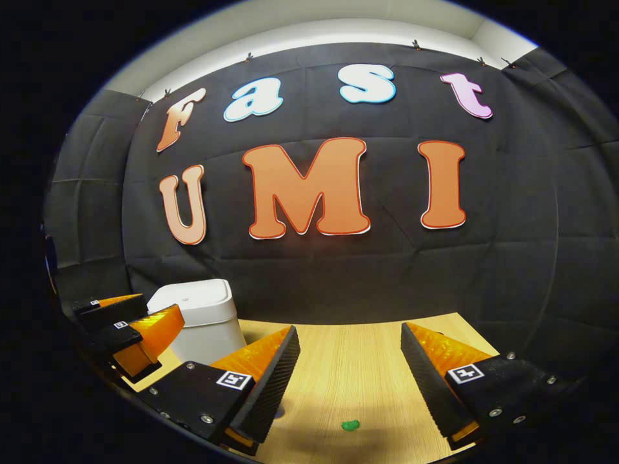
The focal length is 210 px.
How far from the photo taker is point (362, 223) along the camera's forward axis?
1.877 ft

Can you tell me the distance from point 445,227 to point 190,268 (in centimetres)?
96.6

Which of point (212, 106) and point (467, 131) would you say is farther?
point (212, 106)

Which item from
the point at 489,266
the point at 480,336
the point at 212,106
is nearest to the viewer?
the point at 480,336

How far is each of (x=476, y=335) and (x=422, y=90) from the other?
898 mm

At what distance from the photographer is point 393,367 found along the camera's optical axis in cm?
35.8

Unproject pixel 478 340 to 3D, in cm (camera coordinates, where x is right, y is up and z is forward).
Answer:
(44.7, -34.3, 34.4)

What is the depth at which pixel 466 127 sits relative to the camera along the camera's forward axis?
43.4 cm

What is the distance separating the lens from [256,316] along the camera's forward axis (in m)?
0.726

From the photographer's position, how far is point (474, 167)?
453mm

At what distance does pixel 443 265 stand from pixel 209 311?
0.642m

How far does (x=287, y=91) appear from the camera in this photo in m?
0.574

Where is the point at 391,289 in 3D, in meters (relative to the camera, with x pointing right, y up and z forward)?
(0.252, -0.203, 0.583)

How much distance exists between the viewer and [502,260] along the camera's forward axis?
46.0 centimetres

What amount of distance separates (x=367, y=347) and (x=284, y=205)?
20.86 inches

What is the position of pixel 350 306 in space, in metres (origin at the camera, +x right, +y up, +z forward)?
(0.128, -0.277, 0.625)

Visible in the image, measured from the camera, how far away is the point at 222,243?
707 mm

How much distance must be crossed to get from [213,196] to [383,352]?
30.79 inches

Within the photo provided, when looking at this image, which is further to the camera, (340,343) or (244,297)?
(244,297)

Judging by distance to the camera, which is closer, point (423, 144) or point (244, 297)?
point (423, 144)

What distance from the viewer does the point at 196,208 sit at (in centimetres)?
70.3

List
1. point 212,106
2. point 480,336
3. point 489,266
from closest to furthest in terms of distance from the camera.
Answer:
point 480,336 < point 489,266 < point 212,106

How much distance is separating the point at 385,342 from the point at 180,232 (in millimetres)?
877
